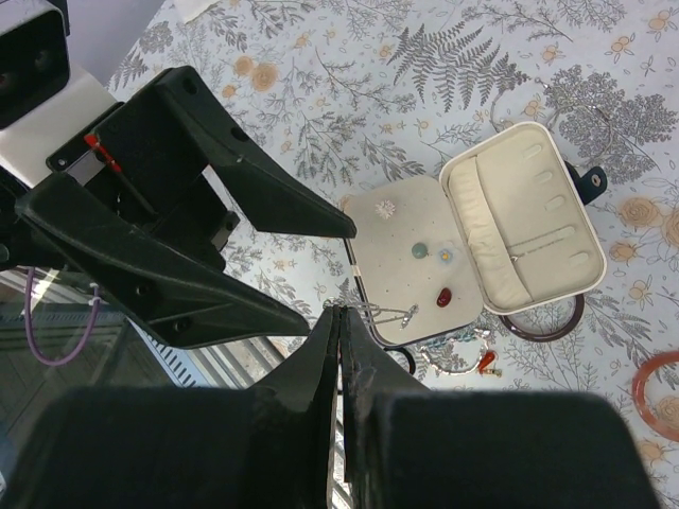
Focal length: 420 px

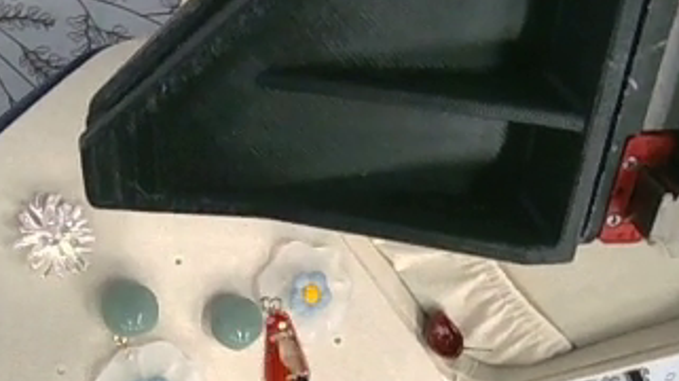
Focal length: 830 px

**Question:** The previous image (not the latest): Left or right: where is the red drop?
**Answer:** right

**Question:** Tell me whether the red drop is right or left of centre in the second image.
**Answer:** right

